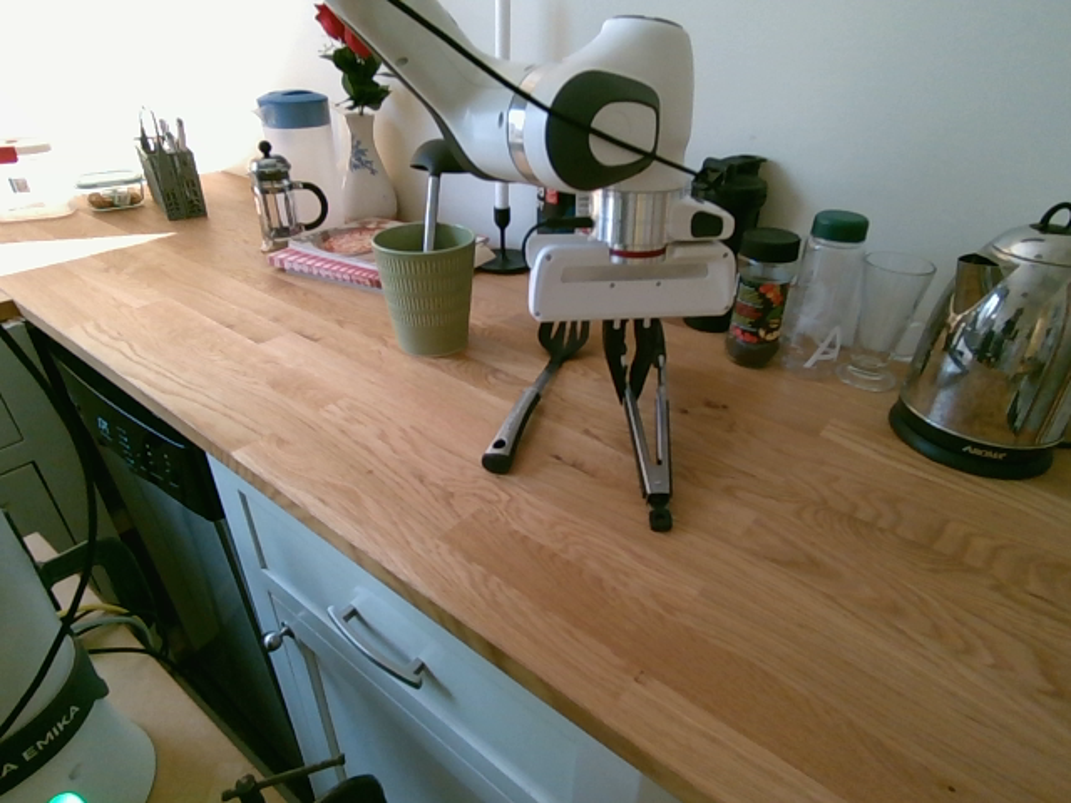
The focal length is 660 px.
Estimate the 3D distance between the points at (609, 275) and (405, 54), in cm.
25.2
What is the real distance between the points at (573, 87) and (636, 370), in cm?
28.6
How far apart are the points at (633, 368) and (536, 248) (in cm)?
15.6
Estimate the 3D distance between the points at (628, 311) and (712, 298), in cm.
8.1
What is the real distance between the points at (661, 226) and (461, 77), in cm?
20.8
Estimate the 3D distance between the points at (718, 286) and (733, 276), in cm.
1.6
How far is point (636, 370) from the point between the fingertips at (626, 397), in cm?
3.7
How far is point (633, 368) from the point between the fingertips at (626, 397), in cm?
3.9
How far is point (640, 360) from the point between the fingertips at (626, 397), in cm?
4.8
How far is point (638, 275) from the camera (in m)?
0.621
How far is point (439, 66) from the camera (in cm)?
52.0
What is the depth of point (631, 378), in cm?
67.9
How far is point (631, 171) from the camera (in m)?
0.526
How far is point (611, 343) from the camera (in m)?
0.654
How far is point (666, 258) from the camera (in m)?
0.613
